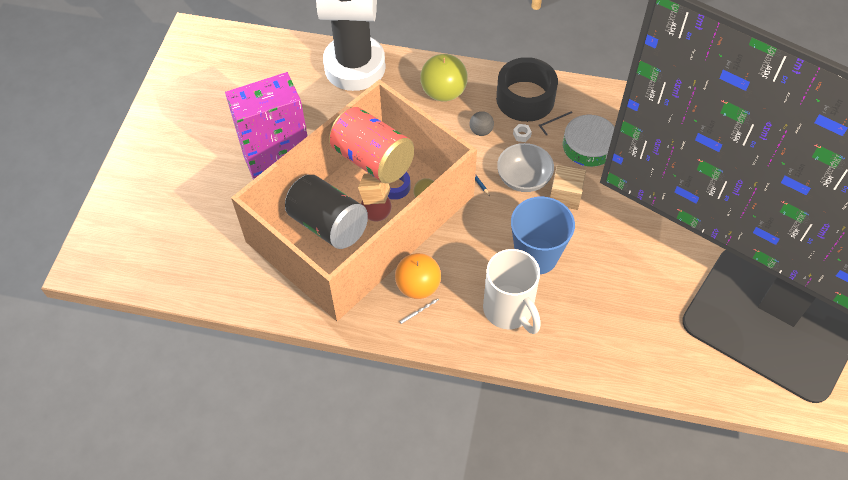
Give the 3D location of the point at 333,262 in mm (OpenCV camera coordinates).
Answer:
(-136, 34, 1370)

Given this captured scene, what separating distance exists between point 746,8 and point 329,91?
1.673 m

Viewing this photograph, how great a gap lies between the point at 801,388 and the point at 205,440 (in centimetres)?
129.2

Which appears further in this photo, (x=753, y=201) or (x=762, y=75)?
(x=753, y=201)

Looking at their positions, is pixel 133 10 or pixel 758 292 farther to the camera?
pixel 133 10

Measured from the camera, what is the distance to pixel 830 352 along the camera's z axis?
4.193 ft

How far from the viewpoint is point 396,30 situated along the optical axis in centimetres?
267.9

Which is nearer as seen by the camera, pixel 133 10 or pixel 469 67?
pixel 469 67

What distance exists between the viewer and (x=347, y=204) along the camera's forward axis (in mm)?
1318

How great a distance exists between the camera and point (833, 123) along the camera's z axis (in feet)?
3.221

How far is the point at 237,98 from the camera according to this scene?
1.335m

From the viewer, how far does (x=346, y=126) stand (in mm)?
1322

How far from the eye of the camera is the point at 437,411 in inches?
81.05

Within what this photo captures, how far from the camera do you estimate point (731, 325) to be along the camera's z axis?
1.301 m

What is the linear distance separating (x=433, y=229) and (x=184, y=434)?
0.959 metres

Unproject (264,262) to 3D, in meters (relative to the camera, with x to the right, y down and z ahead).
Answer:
(-0.240, 0.034, 1.374)

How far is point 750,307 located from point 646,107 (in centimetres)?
37.2
